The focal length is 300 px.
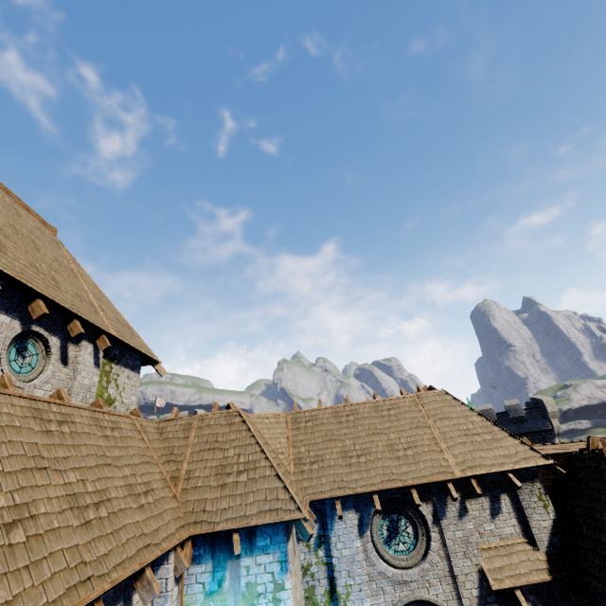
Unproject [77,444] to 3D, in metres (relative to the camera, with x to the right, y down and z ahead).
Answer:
(-4.76, 2.98, 6.38)

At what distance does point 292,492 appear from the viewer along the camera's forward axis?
8305mm

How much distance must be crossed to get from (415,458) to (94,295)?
13854 millimetres

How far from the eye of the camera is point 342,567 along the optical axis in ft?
32.5

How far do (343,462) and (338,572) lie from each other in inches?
126

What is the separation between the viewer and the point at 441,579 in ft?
32.0

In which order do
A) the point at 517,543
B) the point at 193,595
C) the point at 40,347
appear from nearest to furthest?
the point at 193,595 < the point at 40,347 < the point at 517,543

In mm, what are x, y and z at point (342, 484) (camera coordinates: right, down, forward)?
(1401, 6466, 10805)

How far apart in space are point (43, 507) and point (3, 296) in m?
5.41

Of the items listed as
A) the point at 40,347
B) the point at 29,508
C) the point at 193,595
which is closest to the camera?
the point at 29,508

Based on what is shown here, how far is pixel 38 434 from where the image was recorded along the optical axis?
18.5 ft

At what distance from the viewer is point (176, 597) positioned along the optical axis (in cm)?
693

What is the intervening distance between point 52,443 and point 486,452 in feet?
43.1

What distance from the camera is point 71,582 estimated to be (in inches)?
167

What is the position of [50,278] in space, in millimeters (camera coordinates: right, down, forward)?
(-7632, -730, 9164)

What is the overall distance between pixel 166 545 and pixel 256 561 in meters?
2.60

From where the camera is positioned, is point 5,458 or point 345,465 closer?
point 5,458

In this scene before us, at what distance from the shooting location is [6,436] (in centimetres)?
496

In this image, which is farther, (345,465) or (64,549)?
(345,465)

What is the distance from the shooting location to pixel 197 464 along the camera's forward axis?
9336 mm

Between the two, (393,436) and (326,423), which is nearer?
(393,436)

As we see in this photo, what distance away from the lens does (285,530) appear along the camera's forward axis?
813cm

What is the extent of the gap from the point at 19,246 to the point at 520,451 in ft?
58.6
